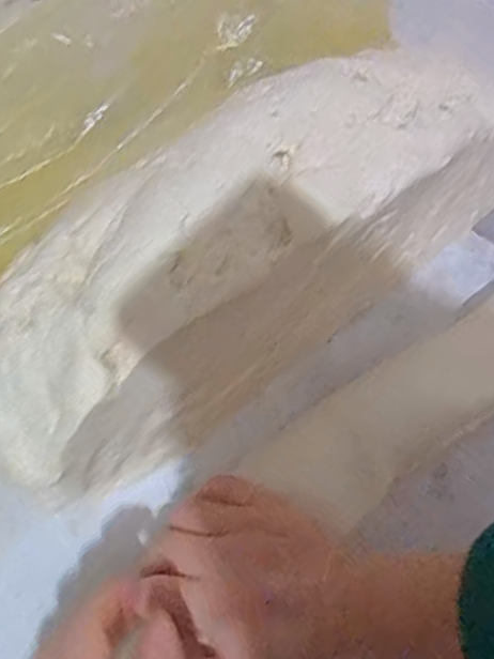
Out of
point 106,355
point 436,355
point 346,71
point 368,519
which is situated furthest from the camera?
point 346,71

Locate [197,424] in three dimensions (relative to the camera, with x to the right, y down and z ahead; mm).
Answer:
(-32, 60, 387)

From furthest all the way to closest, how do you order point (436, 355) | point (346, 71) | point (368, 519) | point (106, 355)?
point (346, 71), point (436, 355), point (368, 519), point (106, 355)

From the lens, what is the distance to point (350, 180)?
37.2 centimetres

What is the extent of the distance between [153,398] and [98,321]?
0.179 ft

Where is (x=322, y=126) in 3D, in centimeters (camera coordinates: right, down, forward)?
(4.7, -12.7, 38.4)

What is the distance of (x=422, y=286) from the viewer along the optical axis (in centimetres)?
48.2

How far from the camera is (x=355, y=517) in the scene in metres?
0.347

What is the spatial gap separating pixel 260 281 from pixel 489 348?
0.159 m

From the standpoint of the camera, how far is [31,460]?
32.9 centimetres

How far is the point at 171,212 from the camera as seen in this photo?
1.110 feet

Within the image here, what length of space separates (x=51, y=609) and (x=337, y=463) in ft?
0.625

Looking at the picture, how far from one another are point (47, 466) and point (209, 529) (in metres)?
0.093

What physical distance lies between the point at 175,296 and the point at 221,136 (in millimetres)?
121

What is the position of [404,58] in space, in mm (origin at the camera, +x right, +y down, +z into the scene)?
(119, -206, 466)

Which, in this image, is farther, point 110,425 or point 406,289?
point 406,289

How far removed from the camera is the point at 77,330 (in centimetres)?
31.9

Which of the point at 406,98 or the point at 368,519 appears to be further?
the point at 406,98

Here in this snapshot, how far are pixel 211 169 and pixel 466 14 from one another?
0.505 meters

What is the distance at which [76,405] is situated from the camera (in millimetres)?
315

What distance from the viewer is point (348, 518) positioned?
0.345 metres

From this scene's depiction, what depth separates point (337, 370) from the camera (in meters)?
0.443

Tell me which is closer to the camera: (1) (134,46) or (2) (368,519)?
(2) (368,519)
